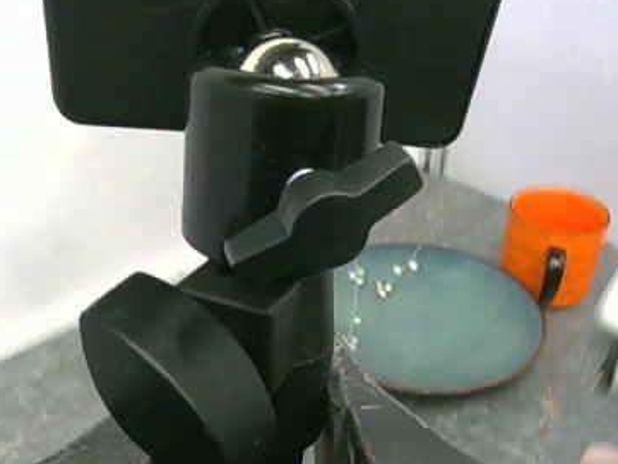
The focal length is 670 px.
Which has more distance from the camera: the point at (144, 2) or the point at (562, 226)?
the point at (562, 226)
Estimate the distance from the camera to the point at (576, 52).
748 millimeters
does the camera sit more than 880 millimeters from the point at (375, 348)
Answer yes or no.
no
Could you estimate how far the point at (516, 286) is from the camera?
617 millimeters
